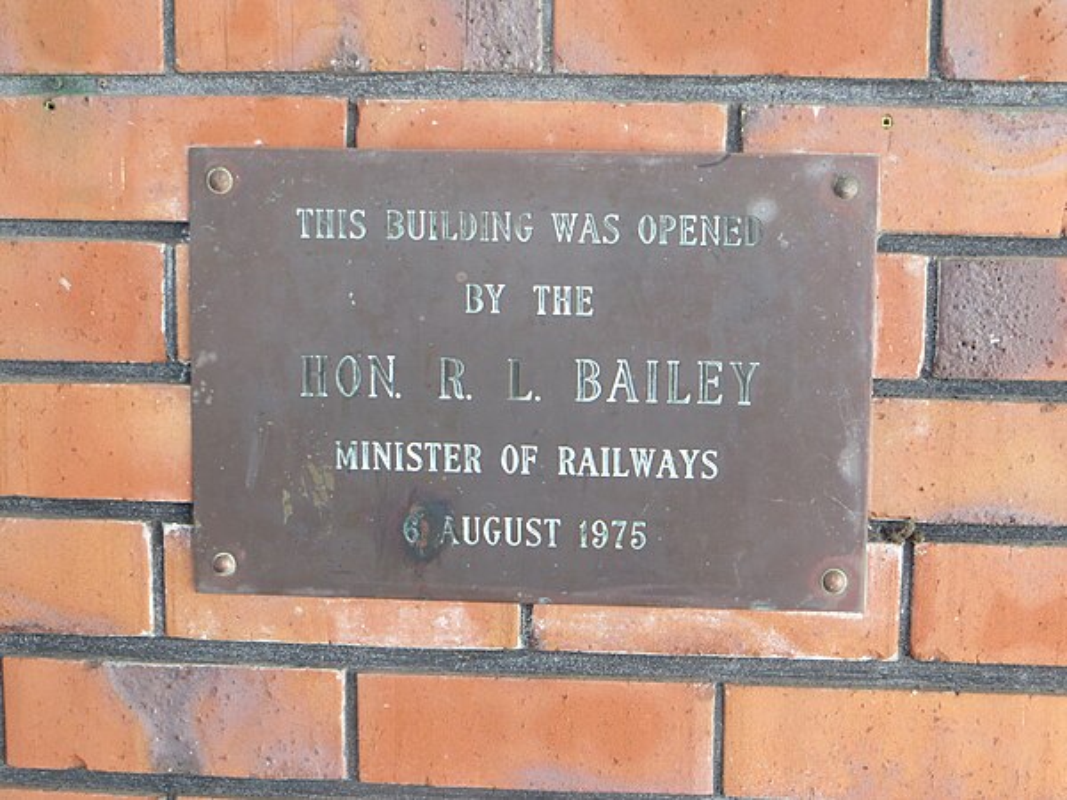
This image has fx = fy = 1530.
The real-world distance between the weathered plaque surface at (532, 374) and the brick at (543, 125) is approximately 157mm.
distance from the point at (612, 649) to the point at (77, 16) is roughly 532mm
The distance between the camera and the weathered plaque surface at (532, 374) comes out to 966mm.
The point at (11, 480) and the point at (114, 80) are 269mm apart.
The depth of the brick at (543, 125) is 966mm.
